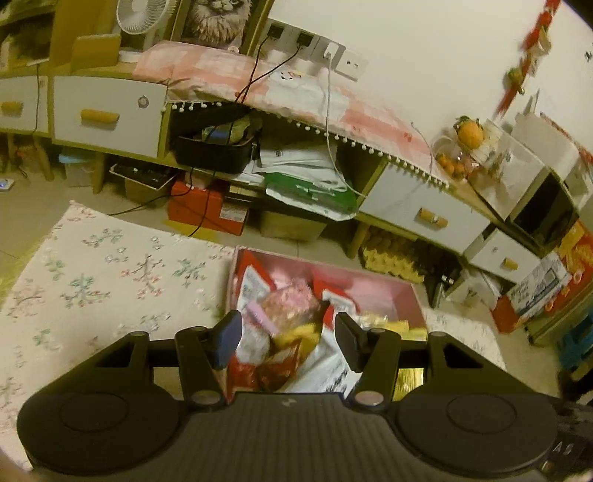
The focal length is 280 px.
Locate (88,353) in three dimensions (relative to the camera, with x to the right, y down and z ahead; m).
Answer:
(-0.180, 0.089, 0.189)

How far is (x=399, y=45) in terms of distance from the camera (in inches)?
24.19

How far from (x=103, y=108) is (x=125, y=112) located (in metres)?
0.068

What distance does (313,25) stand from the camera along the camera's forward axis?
591mm

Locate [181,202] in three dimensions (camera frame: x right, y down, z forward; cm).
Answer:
(-29.1, -14.0, 70.5)

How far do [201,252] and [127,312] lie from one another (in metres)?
0.119

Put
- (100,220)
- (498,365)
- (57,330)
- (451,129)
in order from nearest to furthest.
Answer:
1. (57,330)
2. (100,220)
3. (498,365)
4. (451,129)

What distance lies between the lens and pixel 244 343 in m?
0.230

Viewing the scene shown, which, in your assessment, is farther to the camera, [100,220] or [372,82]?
[372,82]

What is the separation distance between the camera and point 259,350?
0.772 feet

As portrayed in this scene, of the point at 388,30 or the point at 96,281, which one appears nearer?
the point at 96,281

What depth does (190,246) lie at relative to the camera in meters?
0.322

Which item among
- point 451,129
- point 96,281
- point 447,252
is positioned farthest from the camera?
point 447,252

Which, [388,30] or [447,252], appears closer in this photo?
[388,30]

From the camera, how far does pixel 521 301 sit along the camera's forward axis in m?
0.908

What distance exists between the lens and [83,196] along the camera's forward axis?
671mm

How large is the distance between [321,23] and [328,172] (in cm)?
46.5

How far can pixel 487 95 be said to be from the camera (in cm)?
67.9

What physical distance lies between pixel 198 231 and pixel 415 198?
61.6 centimetres

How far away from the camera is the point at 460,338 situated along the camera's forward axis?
1.284 feet

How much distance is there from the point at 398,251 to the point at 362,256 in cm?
17.8

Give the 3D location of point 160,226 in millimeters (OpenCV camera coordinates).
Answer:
(-359, -78, 719)

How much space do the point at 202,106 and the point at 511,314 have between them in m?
1.425
